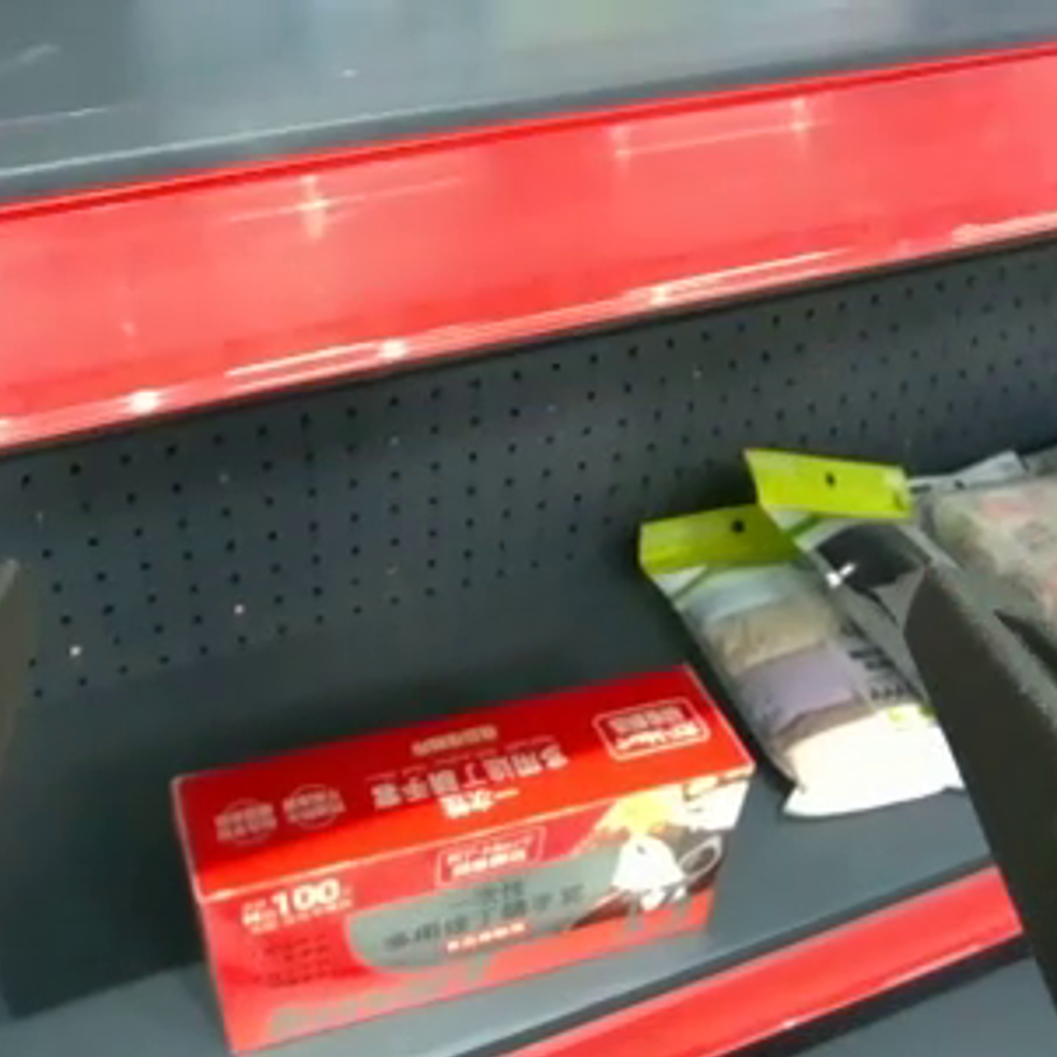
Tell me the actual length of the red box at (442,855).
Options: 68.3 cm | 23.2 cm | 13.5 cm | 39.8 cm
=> 23.2 cm
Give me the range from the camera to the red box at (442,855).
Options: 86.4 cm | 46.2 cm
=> 46.2 cm
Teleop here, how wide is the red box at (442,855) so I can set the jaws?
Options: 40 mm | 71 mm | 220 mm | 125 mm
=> 125 mm
